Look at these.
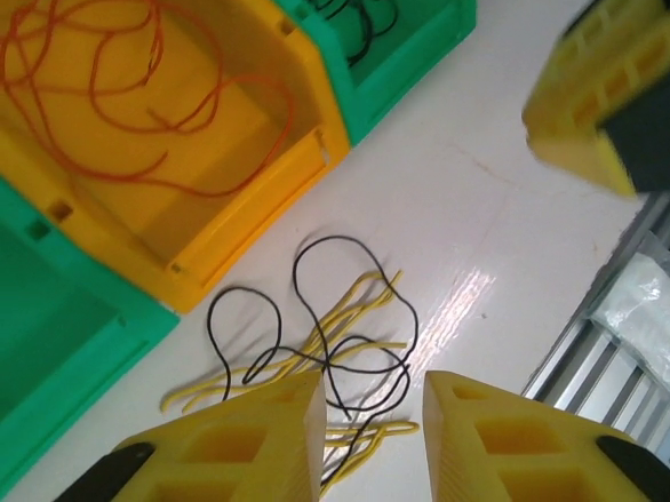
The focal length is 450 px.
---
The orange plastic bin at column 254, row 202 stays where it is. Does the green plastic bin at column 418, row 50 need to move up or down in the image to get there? Down.
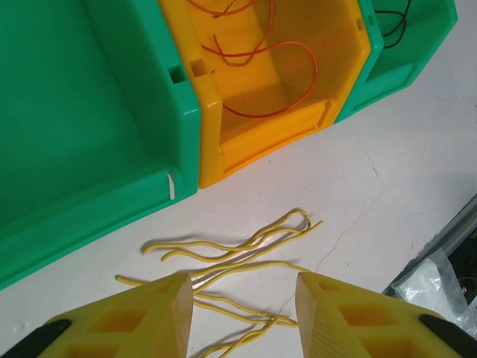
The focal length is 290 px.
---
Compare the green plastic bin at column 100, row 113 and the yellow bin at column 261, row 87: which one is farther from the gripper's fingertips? The yellow bin.
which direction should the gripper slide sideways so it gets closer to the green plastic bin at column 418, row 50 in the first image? Right.
